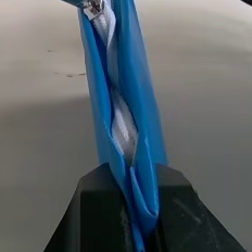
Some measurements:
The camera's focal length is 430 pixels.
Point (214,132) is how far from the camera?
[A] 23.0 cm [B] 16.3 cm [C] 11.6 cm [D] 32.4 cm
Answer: [A] 23.0 cm
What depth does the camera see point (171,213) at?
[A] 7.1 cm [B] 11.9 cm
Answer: [A] 7.1 cm
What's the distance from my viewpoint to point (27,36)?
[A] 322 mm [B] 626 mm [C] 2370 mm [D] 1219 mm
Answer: [A] 322 mm
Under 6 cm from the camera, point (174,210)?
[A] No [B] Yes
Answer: [A] No
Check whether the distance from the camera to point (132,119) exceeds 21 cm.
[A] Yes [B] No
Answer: [B] No
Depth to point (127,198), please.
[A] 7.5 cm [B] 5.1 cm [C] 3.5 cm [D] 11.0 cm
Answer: [A] 7.5 cm
